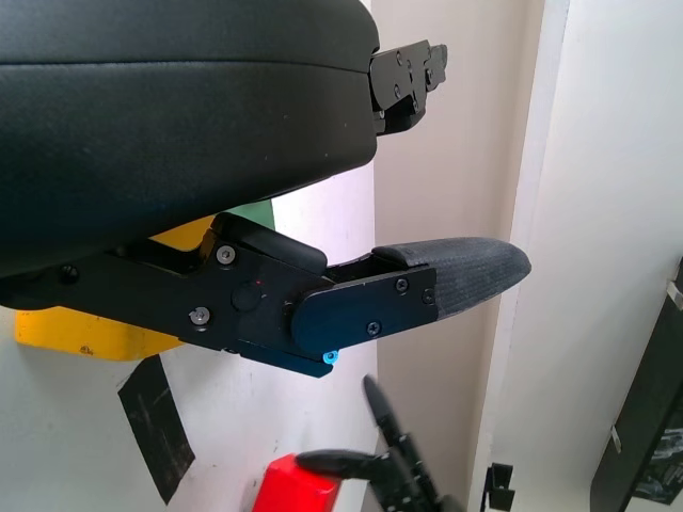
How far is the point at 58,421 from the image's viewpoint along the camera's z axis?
15.2 cm

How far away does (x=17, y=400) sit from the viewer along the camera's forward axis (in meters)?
0.135

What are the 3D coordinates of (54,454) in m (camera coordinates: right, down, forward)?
(-0.105, 0.074, 0.152)

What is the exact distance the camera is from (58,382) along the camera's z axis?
0.151m

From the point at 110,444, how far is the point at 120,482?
2.4 cm

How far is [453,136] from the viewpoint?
1.912 feet

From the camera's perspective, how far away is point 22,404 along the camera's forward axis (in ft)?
0.452

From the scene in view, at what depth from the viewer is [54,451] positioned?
0.152m

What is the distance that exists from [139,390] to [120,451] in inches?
1.05

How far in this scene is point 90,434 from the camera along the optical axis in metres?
0.170

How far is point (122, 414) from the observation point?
188mm

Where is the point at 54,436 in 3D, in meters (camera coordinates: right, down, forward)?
(-0.104, 0.067, 0.152)

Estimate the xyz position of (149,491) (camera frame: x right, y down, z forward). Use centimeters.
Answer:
(-9.8, 12.3, 21.3)

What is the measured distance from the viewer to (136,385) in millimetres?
196
